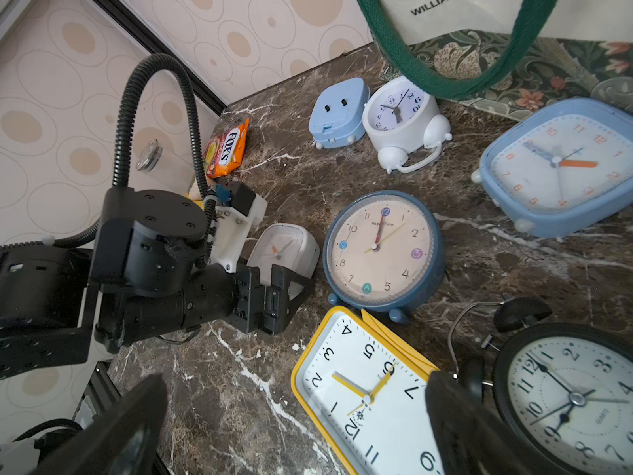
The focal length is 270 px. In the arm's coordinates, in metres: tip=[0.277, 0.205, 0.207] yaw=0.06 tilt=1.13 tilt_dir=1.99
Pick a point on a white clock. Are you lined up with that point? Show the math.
White clock: pixel (405, 124)
Spot straight below the gripper: (432, 402)
Gap right in the image ≈ 0.047 m, ignoring height (the point only appears left of the landing spot because of the viewpoint)
Gap up in the image ≈ 0.258 m
Image right, in the arm's axes = (cos(yaw), sin(yaw)) = (cos(0.06), sin(0.06)) = (0.998, 0.060)
Image up, in the arm's axes = (-sin(yaw), cos(yaw)) = (-0.060, 0.998)
Move = gap right · image right + gap up · image up = 0.047 · (0.998, 0.060) + 0.258 · (-0.060, 0.998) = (0.031, 0.260) m
Goal = tip + move = (0.277, 0.205) + (0.031, 0.260) = (0.308, 0.465) m
Distance to move = √(0.031² + 0.260²) = 0.262 m
Lined up (within 0.02 m)? 0.262 ≥ 0.02, so no
